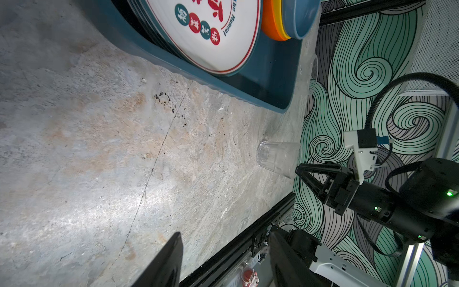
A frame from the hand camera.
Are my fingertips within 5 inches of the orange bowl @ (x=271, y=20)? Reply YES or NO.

NO.

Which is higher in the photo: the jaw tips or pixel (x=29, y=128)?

Pixel (x=29, y=128).

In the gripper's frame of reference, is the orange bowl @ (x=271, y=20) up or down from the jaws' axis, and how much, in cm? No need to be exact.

Up 14 centimetres.

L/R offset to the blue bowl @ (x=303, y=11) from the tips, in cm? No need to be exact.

Right 15 centimetres.

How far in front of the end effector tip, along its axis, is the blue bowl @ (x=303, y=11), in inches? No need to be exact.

12 inches.

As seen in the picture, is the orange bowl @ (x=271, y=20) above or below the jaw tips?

Above.

